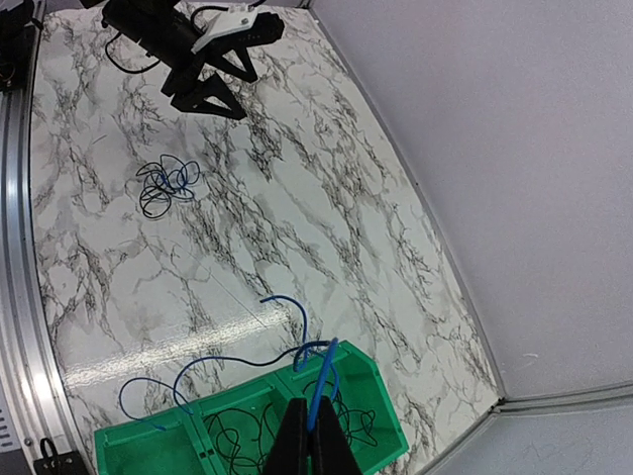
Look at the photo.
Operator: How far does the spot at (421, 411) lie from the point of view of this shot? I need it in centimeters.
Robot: 52.6 cm
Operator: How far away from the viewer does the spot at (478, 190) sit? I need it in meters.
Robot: 0.626 m
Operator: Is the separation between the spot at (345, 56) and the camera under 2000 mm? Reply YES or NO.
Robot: YES
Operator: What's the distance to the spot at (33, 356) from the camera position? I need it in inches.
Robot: 12.7 in
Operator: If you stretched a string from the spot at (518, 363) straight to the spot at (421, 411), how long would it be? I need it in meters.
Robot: 0.255 m
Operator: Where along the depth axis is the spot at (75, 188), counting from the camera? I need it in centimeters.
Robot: 42.4 cm
